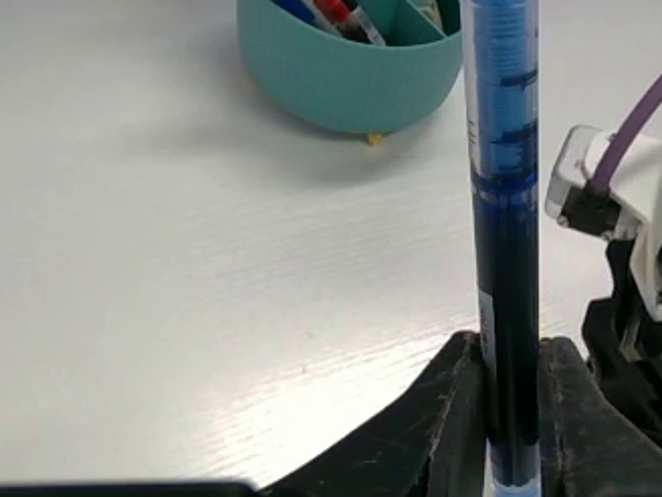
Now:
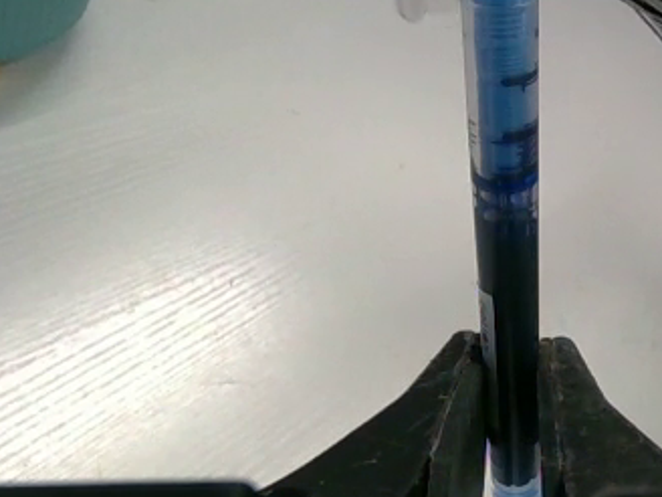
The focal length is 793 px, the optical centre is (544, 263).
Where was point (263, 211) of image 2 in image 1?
[559, 268]
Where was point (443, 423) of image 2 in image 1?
on the gripper
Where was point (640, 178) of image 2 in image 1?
out of view
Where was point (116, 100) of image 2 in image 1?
[459, 167]
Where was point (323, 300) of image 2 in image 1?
hidden
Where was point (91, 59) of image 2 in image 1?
[446, 134]
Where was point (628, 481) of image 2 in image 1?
on the gripper
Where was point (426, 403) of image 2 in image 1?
on the gripper
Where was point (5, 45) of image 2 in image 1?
[390, 120]
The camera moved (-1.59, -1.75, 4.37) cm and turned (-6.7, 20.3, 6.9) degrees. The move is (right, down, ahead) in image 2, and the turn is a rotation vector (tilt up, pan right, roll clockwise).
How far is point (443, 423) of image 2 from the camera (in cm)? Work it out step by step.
Match in image 1: it moves with the camera, so can't triangulate
Depth: about 9.9 cm
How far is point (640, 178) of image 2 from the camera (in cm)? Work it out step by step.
Match in image 1: out of view, so can't triangulate
Depth: about 65.1 cm
